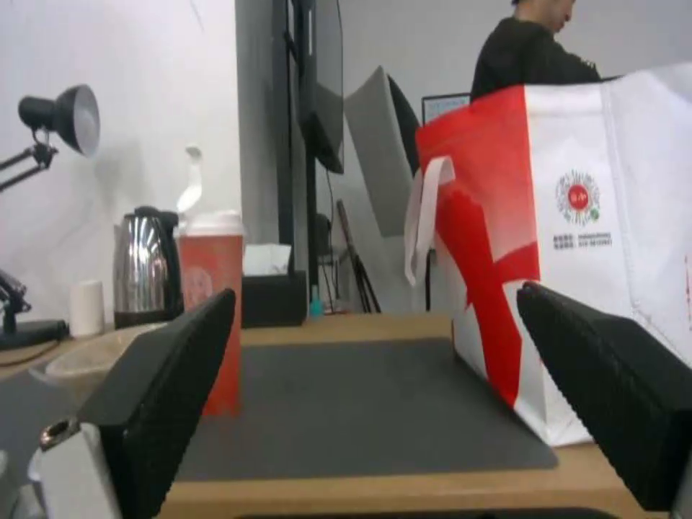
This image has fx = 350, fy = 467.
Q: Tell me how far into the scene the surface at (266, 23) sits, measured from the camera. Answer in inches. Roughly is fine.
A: ~46 inches
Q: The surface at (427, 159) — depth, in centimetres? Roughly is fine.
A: ~45 centimetres
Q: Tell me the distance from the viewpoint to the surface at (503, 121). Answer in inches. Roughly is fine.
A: ~15 inches
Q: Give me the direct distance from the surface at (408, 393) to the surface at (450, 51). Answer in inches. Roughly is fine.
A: ~119 inches
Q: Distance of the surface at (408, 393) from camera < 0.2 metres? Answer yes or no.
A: no
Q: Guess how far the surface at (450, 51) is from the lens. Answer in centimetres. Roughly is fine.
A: ~299 centimetres
